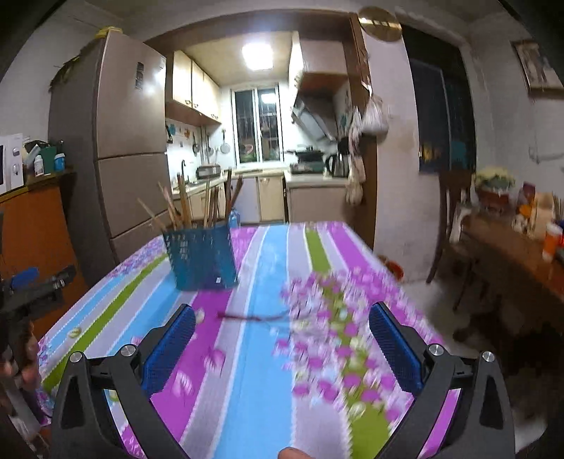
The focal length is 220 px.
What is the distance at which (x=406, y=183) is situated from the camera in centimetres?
128.5

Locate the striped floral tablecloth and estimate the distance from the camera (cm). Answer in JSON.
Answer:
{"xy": [261, 353], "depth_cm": 27.1}

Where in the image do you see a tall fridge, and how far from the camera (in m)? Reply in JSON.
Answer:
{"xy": [123, 148], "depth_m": 0.745}

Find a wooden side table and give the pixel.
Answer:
(511,247)

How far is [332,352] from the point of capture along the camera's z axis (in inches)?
10.25

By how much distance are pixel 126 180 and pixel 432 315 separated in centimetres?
197.0

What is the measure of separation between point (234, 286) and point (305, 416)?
305 millimetres

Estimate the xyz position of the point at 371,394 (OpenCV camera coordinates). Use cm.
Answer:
(10.4, 17.6, 18.7)

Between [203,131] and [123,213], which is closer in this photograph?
[123,213]

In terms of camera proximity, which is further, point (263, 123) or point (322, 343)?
point (263, 123)

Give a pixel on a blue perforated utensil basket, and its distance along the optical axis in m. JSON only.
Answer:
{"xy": [201, 258], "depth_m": 0.399}

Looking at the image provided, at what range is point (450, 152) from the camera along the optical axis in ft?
4.17

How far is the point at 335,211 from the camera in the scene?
1652 millimetres

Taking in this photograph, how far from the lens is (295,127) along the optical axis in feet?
10.13

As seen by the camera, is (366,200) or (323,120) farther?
(323,120)

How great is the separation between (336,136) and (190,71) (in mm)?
1760

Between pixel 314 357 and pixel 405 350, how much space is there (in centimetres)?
22.0

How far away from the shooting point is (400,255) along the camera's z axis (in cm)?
148.3

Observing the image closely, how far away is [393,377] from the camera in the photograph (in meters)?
0.20

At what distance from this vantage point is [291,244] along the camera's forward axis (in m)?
0.63

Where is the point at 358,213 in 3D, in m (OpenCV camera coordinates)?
(0.594, -0.210, 1.588)
